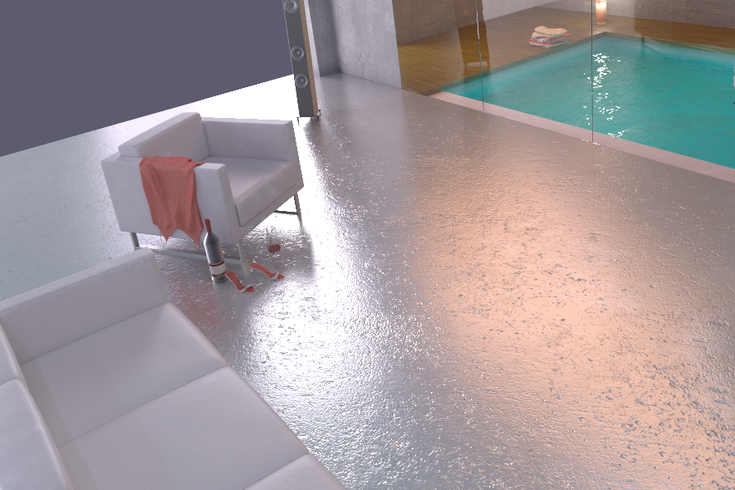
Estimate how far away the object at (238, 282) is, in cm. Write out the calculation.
Edge pixels: (225, 271), (252, 292)
True size ≈ 21.6 cm
Size in the image = √((252 − 225)² + (292 − 271)²) = 34 px
Focal length ≈ 740 px
Depth = focal length × true size ÷ size in the image = 740 × 21.6 ÷ 34 = 470.1 cm
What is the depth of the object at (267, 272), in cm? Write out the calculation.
Edge pixels: (249, 263), (282, 279)
True size ≈ 23.6 cm
Size in the image = √((282 − 249)² + (279 − 263)²) = 37 px
Depth = focal length × true size ÷ size in the image = 740 × 23.6 ÷ 37 = 472.0 cm
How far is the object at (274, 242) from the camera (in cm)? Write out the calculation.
Edge pixels: (269, 225), (277, 257)
True size ≈ 22.0 cm
Size in the image = √((277 − 269)² + (257 − 225)²) = 33 px
Depth = focal length × true size ÷ size in the image = 740 × 22.0 ÷ 33 = 493.3 cm
